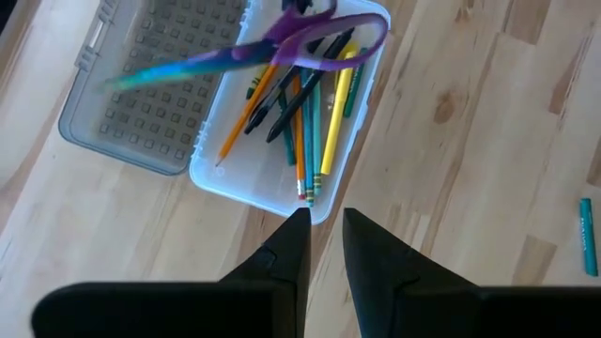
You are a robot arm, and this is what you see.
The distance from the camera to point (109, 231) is 30.7 cm.
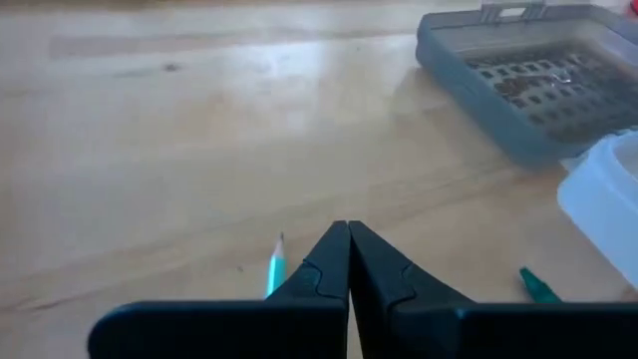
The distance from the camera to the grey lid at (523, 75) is 25.8 cm.
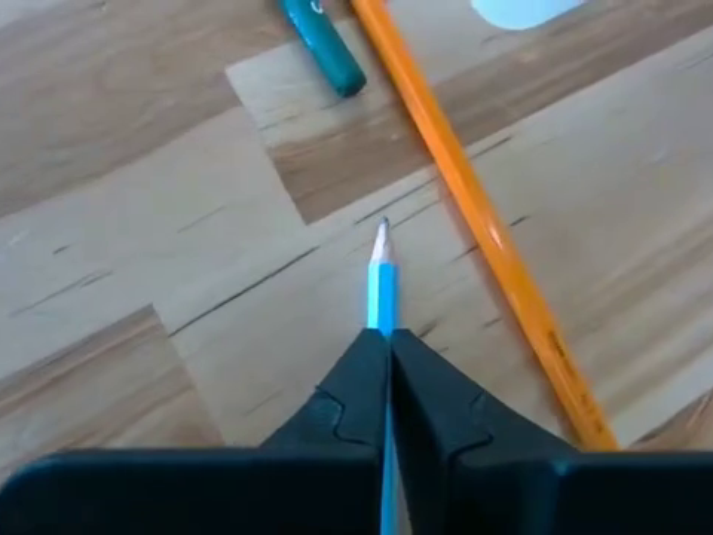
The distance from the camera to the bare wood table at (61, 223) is 10.8 cm.
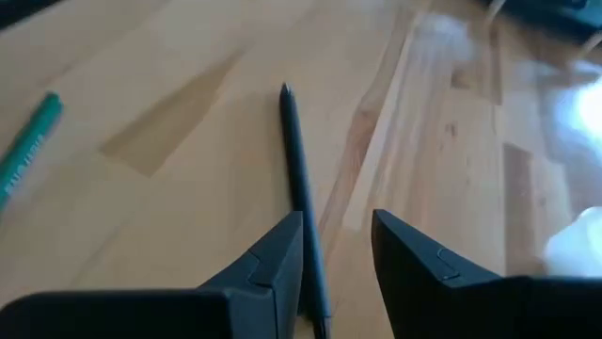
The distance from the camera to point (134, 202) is 14.0 cm.
